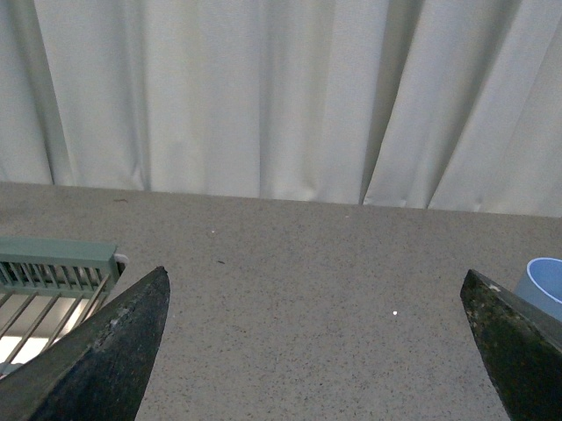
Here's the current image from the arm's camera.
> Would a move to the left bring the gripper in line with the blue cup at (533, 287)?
no
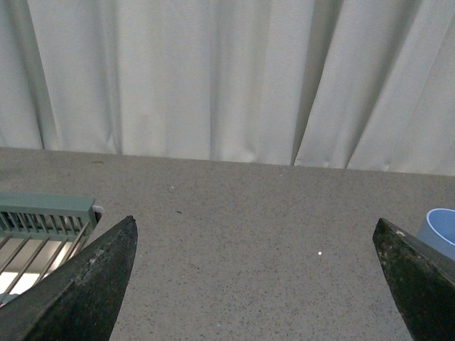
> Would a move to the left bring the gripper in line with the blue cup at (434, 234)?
no
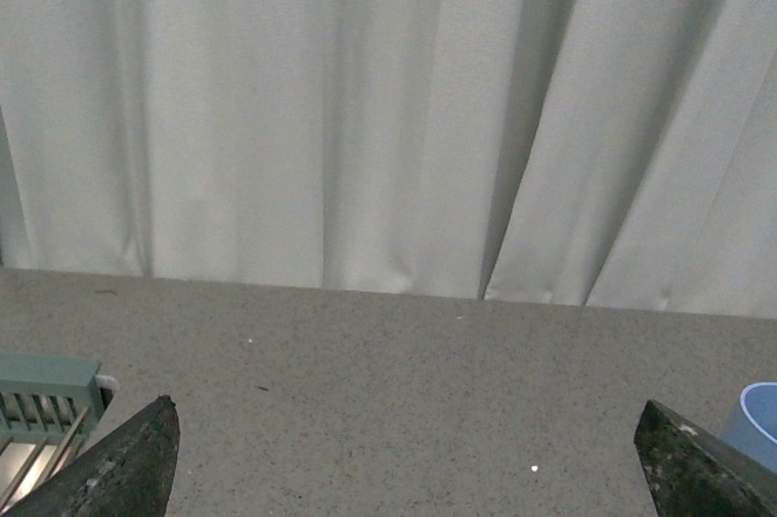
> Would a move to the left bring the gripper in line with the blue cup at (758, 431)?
no
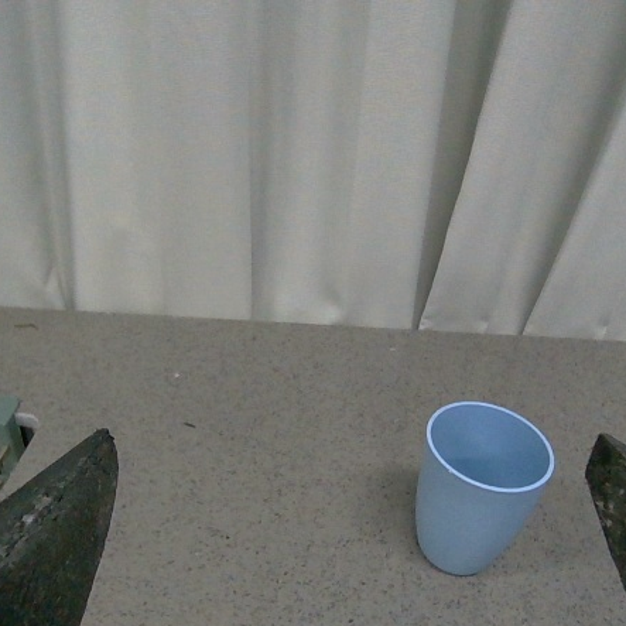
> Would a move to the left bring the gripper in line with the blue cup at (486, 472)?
no
